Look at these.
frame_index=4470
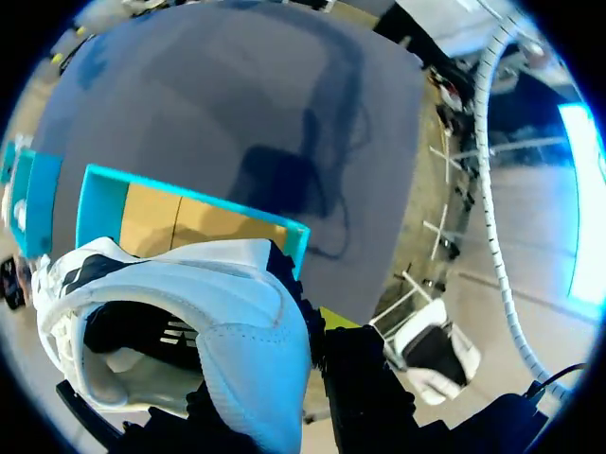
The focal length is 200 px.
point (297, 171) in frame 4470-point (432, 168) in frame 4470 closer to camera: Point (297, 171) in frame 4470
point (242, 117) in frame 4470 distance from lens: 33.1 cm
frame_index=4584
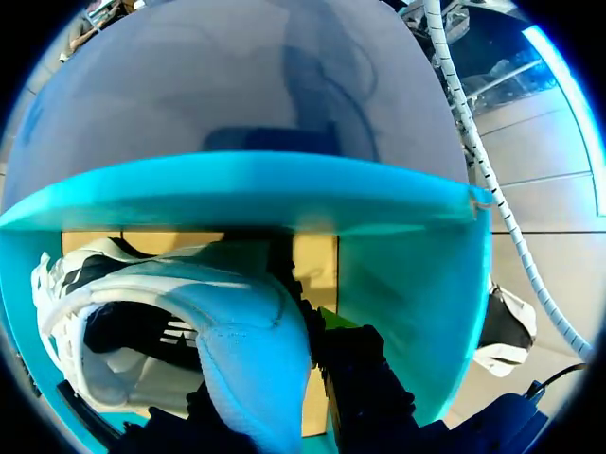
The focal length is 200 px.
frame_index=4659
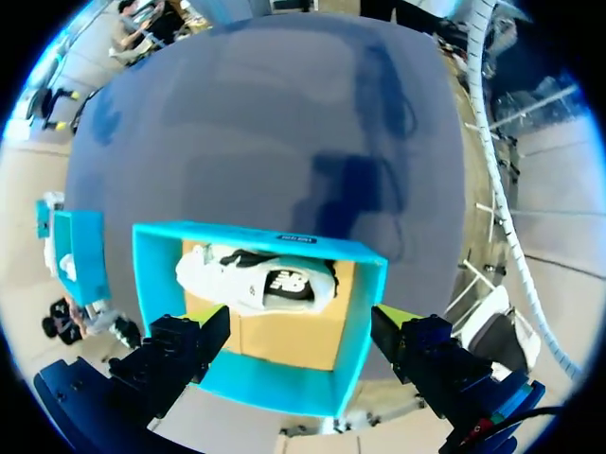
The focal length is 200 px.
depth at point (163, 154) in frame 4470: 30.9 cm
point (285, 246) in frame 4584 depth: 16.7 cm
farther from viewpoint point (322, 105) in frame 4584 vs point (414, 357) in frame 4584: Point (322, 105) in frame 4584
